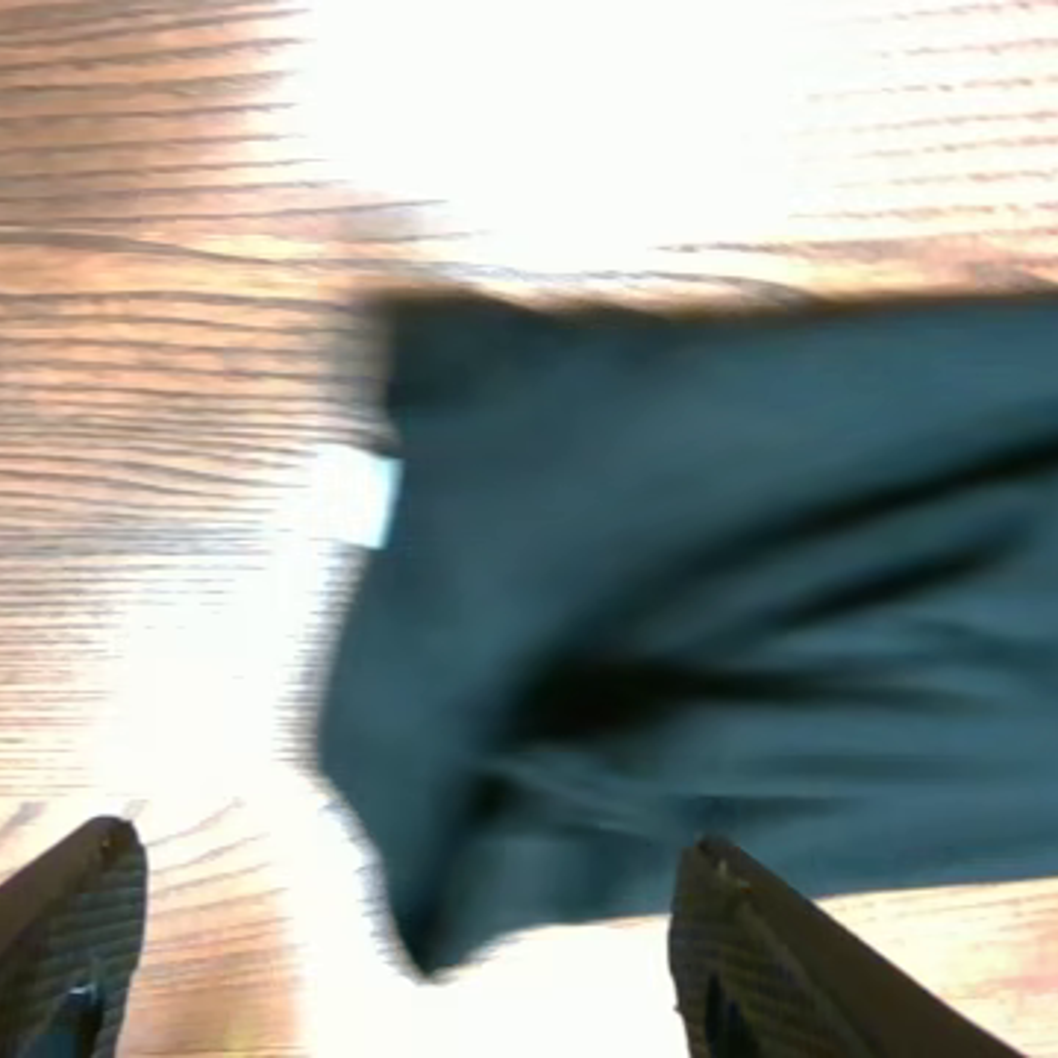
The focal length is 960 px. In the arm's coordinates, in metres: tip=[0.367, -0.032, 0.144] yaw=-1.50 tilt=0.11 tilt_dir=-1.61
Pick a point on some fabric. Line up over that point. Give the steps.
Fabric: at (859, 586)
Going straight down, the gripper lands at: (341, 388)
Gap right in the picture ~ 0.144 m
Gap up in the picture ~ -0.061 m
Picture right, in the arm's axes = (cos(yaw), sin(yaw)) = (cos(-1.50), sin(-1.50)) = (0.071, -0.997)
Picture up, in the arm's axes = (-sin(yaw), cos(yaw)) = (0.997, 0.071)
Move = gap right * picture right + gap up * picture up = 0.144 * (0.071, -0.997) + (-0.061) * (0.997, 0.071) = (-0.051, -0.148) m
New position = tip + move = (0.367, -0.032) + (-0.051, -0.148) = (0.316, -0.180) m
Distance to move = sqrt((-0.051)**2 + (-0.148)**2) = 0.157 m
Lined up before moving (within 0.02 m)? 0.157 >= 0.02, so no
